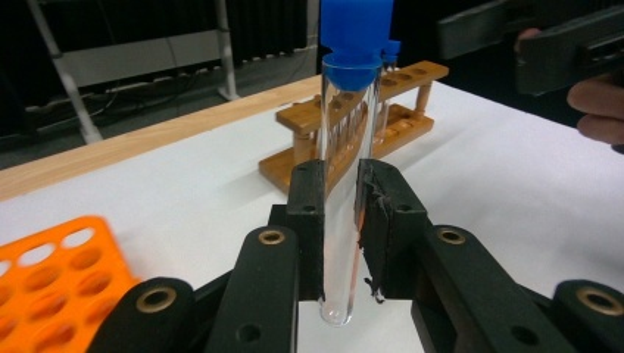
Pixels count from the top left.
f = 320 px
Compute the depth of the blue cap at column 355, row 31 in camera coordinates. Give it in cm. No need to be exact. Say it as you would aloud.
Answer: Six centimetres.
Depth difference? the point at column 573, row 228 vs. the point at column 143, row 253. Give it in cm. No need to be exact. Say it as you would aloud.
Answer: Four centimetres.
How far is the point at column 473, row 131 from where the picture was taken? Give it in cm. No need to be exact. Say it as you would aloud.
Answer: Forty-four centimetres.
